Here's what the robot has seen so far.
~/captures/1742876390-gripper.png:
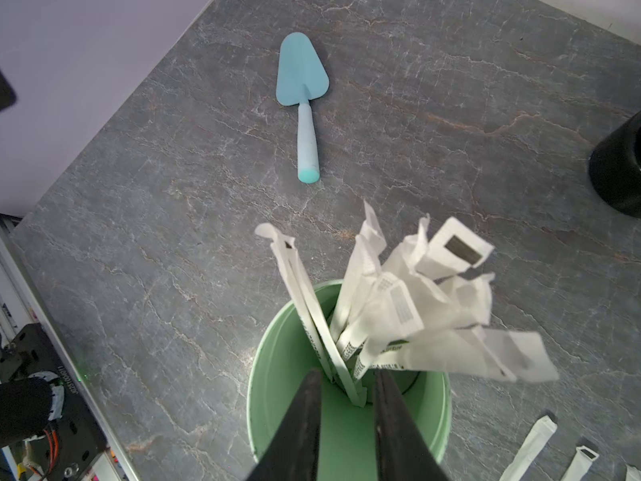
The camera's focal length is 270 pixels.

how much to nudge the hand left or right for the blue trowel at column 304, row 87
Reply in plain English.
The arm's lateral step to align the jaws with the blue trowel at column 304, row 87 is 5.7 centimeters to the left.

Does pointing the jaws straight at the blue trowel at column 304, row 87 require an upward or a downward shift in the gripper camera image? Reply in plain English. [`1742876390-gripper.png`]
For the jaws to point directly at the blue trowel at column 304, row 87, the camera frame direction is up.

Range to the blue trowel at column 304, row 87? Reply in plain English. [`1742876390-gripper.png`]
The range from the camera to the blue trowel at column 304, row 87 is 35.7 centimeters.

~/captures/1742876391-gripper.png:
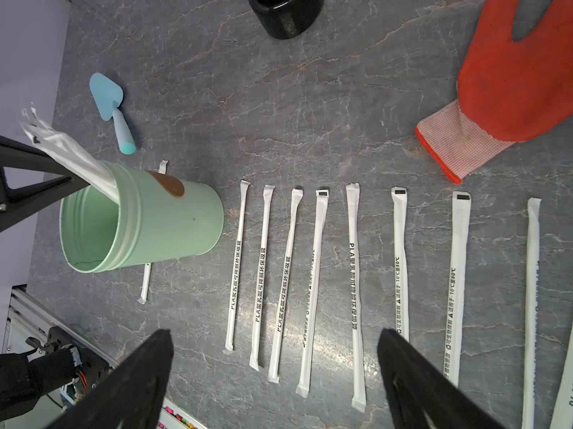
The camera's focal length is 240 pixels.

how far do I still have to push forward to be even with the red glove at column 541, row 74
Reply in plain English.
The fingertips would draw even with the red glove at column 541, row 74 after a forward move of 17.7 centimeters.

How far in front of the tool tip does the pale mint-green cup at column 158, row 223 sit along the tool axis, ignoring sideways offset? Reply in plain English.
Depth-wise, along the approach, the pale mint-green cup at column 158, row 223 lies in front of the fingers by 15.9 centimeters.

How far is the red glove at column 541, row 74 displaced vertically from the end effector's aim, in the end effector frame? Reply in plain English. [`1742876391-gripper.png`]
In the eye-in-hand camera, the up/down gap between the gripper's aim and the red glove at column 541, row 74 is 9.2 centimeters up.

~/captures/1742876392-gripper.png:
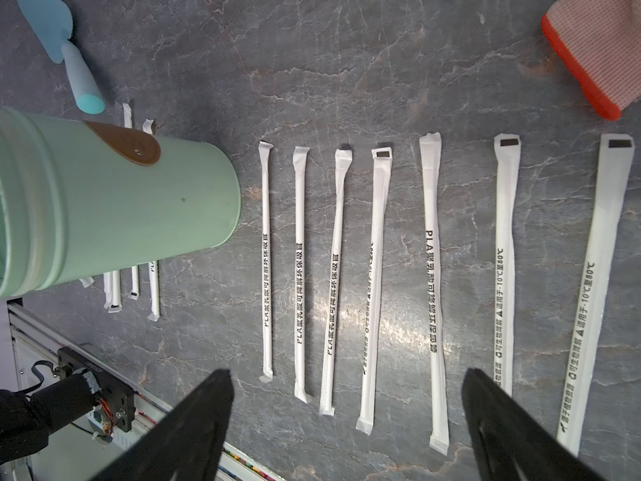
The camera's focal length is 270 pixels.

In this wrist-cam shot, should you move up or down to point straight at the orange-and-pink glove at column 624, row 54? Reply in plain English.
Per the wrist feed, pointing the jaws at the orange-and-pink glove at column 624, row 54 needs a move up.

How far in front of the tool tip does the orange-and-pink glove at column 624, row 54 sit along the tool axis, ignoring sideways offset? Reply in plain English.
For the fingertips to be even with the orange-and-pink glove at column 624, row 54, the arm must advance 11.0 centimeters.

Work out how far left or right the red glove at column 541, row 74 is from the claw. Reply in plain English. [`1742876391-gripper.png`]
The lateral shift required before the jaws line up with the red glove at column 541, row 74 is 23.4 centimeters to the right.

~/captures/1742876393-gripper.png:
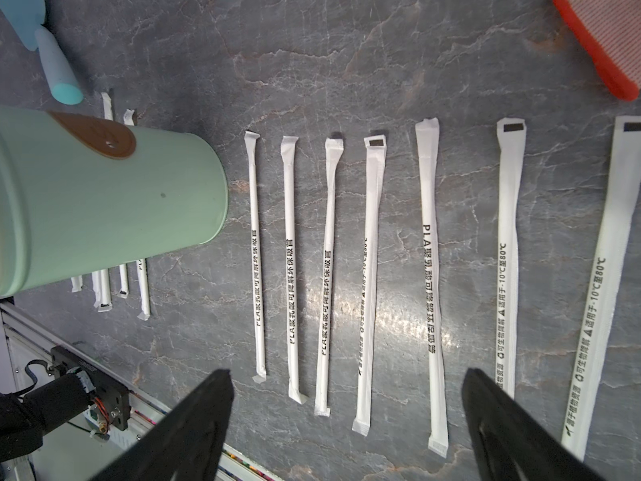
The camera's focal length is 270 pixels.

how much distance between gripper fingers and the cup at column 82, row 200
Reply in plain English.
The separation between the fingertips and the cup at column 82, row 200 measures 18.3 centimeters.

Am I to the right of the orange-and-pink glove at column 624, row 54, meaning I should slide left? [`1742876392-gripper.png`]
No

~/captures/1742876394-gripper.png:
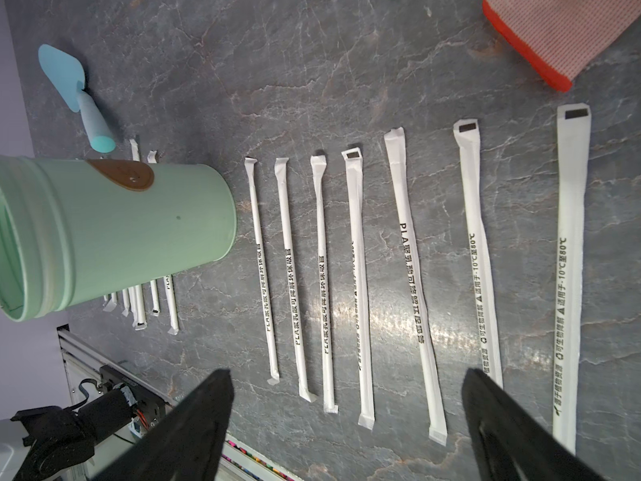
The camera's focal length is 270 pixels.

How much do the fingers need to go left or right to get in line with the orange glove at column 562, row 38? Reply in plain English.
The arm's lateral step to align the jaws with the orange glove at column 562, row 38 is 11.6 centimeters to the right.

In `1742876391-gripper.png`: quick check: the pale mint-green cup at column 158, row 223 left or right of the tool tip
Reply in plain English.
With the gripper as reference, the pale mint-green cup at column 158, row 223 sits to the left.

